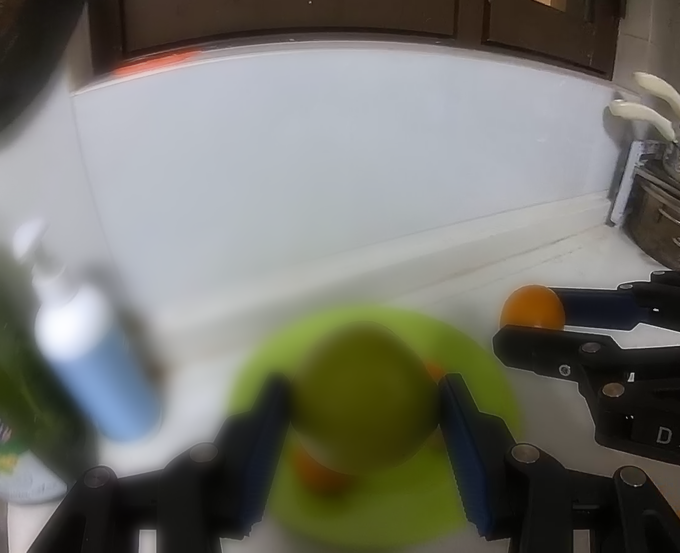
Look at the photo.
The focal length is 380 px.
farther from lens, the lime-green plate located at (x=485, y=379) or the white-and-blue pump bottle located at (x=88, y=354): lime-green plate
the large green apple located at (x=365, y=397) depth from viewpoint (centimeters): 9.5
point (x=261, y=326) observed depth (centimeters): 34.5
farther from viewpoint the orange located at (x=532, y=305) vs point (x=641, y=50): point (x=641, y=50)
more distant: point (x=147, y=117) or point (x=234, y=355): point (x=234, y=355)
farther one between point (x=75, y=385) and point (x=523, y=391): point (x=523, y=391)
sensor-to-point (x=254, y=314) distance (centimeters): 33.6
